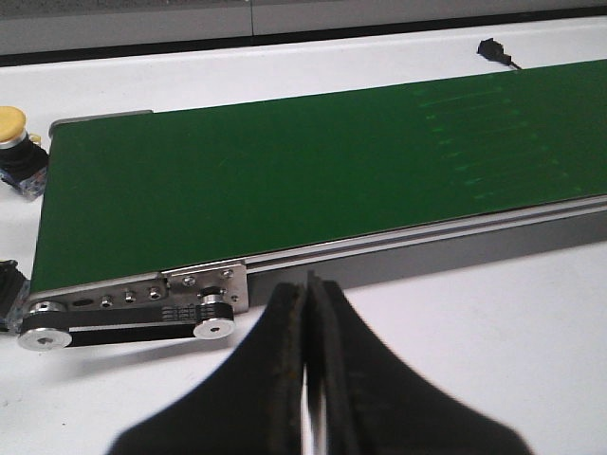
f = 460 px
sensor-to-point column 45, row 360 distance (centimetres)	32.6
depth to point column 2, row 379 (centimetres)	31.6
point column 76, row 94 minus point column 285, row 296 depth (centimetres)	38.7
point column 2, row 379 to point column 229, row 77 straight line (centimetres)	35.7
depth order point column 229, row 77 vs point column 464, row 340 - farther	point column 229, row 77
viewer distance to point column 334, row 140 (centimetres)	36.9
